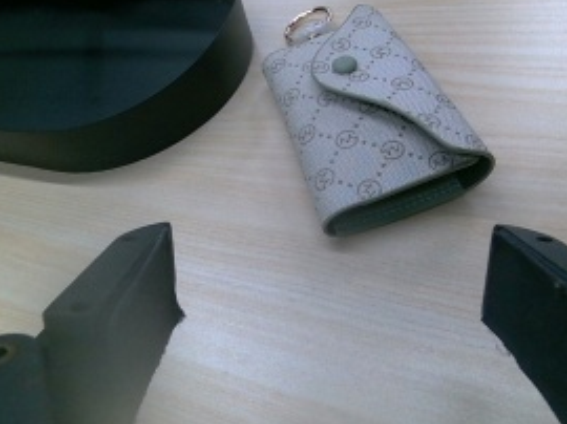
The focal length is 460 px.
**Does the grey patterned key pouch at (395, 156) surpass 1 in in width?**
Yes

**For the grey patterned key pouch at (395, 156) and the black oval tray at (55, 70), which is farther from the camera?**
That would be the black oval tray.

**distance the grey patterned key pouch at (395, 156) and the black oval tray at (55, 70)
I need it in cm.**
Roughly 23 cm.

